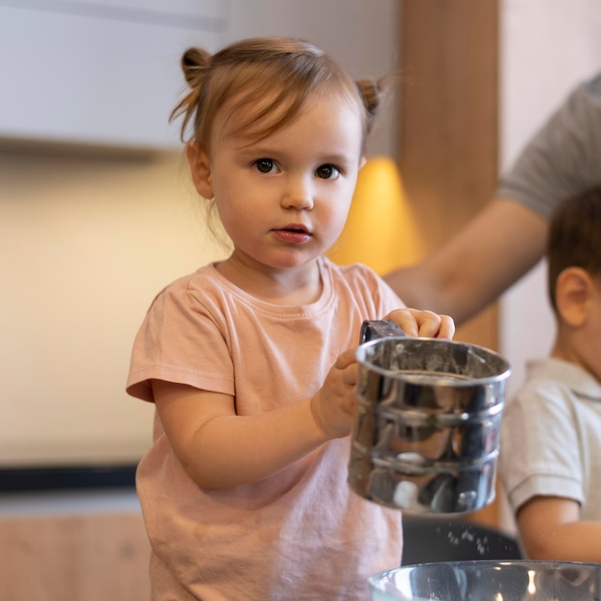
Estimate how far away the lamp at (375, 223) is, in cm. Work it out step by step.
Edge pixels: (381, 157), (381, 276)
Real span: about 28.0 cm
Span in the image = 276 - 157 = 119 px
Focal length: about 980 px
Depth = focal length * real span / span in the image = 980 * 28.0 / 119 = 230.6 cm
